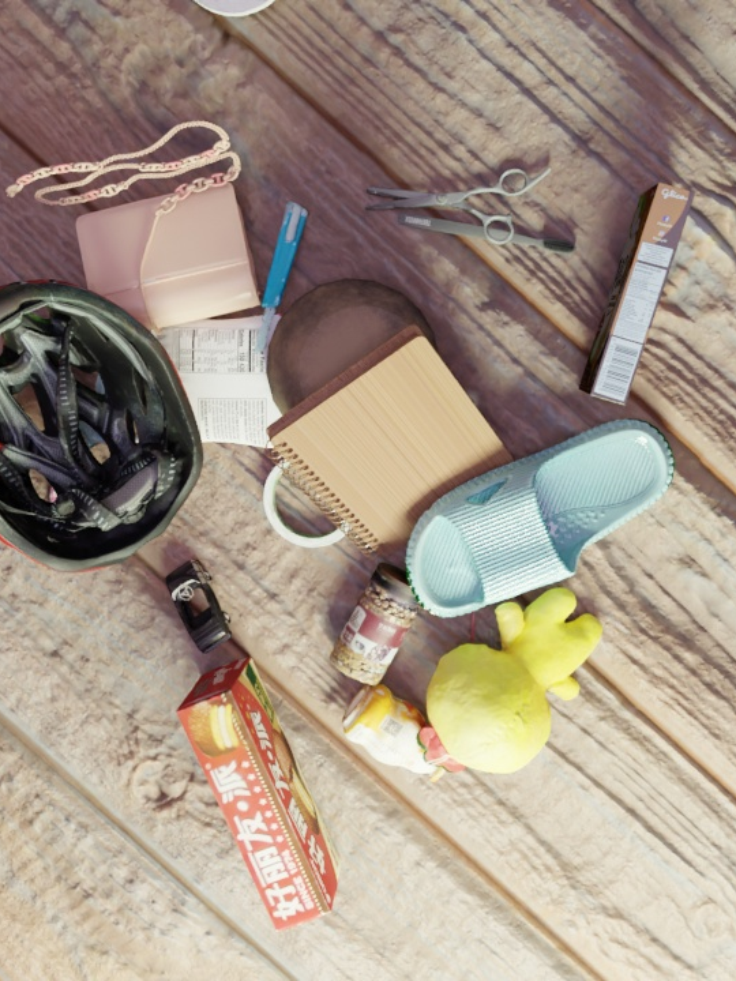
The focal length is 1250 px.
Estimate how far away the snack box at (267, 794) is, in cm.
120.5
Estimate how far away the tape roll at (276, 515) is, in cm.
121.0
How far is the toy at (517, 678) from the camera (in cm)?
117.5
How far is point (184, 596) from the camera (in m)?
1.20
